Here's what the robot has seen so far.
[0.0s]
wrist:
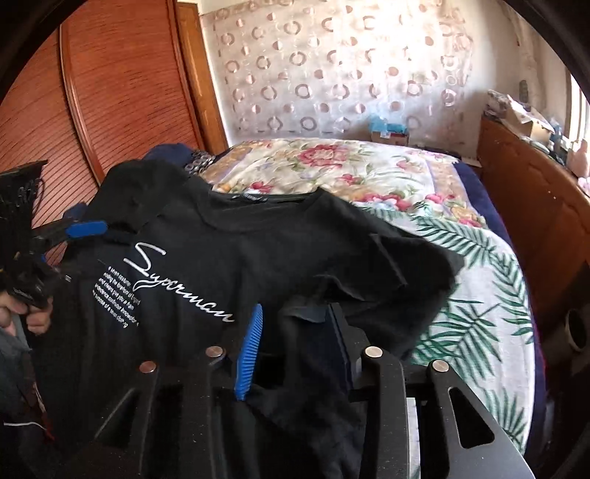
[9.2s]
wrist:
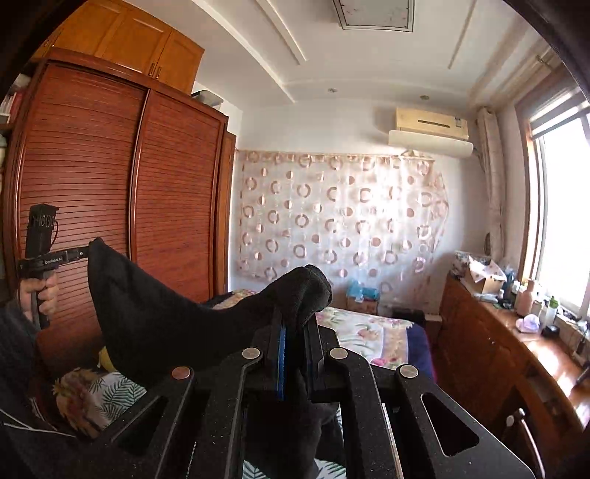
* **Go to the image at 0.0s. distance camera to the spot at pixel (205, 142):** 1.19m
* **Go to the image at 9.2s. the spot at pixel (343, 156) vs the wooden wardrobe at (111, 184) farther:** the spot at pixel (343, 156)
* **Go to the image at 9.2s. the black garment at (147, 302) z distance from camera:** 0.17m
